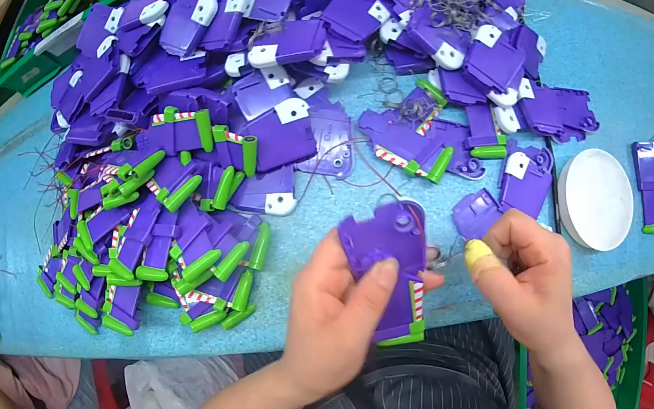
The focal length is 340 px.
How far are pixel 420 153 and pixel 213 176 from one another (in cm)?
18.6

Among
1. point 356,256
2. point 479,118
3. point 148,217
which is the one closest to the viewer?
point 356,256

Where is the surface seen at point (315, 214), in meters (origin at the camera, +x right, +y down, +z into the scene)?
(-0.010, 0.009, 0.310)

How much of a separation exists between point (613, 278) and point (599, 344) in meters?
0.370

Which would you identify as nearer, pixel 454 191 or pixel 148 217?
pixel 148 217

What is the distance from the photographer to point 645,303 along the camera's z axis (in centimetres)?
46.3

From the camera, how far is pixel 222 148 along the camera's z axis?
0.917 ft

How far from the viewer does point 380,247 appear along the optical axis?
0.693 ft

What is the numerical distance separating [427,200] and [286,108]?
15.3 centimetres

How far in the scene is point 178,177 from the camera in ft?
0.900

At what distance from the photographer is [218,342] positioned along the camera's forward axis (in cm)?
30.4

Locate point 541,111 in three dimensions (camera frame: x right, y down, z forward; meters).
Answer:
(0.210, -0.104, 0.281)

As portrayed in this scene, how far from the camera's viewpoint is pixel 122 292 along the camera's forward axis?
0.278m

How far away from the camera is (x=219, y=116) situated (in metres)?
0.283

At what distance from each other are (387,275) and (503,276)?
0.075 meters

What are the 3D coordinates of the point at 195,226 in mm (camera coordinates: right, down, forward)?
(-112, 15, 270)

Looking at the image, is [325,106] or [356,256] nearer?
[356,256]

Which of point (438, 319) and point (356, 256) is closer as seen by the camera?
point (356, 256)

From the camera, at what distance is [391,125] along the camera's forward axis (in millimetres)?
300

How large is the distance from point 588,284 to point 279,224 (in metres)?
0.337

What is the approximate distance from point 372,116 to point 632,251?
1.142ft

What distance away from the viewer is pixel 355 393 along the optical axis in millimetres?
322

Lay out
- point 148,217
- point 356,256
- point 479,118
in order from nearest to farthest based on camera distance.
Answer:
point 356,256, point 148,217, point 479,118
